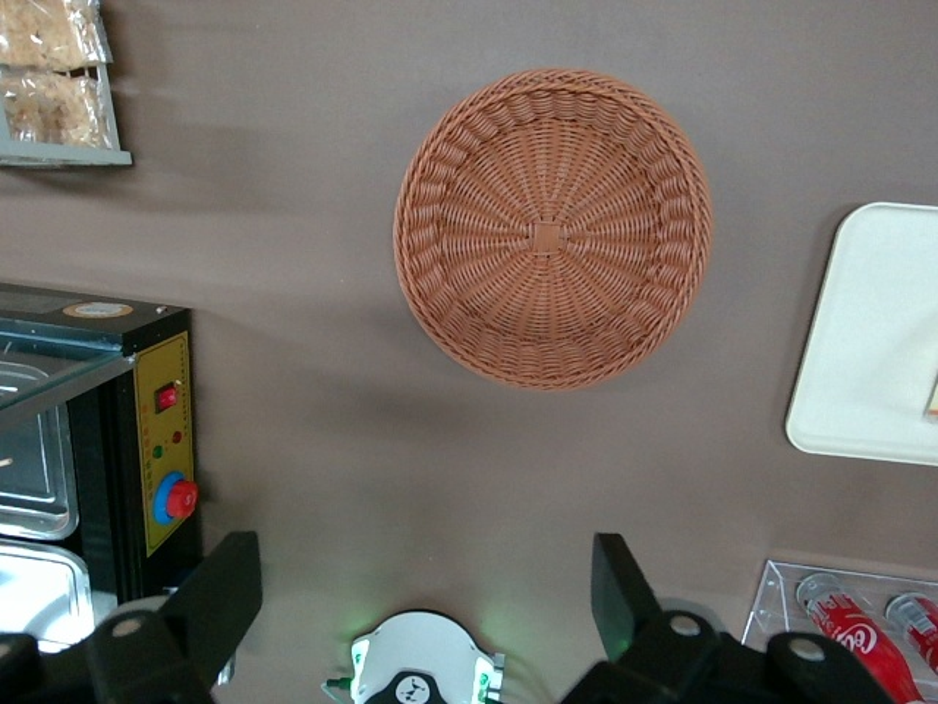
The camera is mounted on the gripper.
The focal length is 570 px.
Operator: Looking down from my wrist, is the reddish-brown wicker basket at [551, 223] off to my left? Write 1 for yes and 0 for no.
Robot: 0
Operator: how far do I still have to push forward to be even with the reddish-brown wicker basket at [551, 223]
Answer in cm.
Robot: 42.2
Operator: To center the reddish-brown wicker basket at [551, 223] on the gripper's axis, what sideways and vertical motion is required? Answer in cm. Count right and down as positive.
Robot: [9.2, -11.8]
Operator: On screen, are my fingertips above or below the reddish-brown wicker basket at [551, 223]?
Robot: below
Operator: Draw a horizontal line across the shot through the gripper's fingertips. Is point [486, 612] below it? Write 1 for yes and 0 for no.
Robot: 1
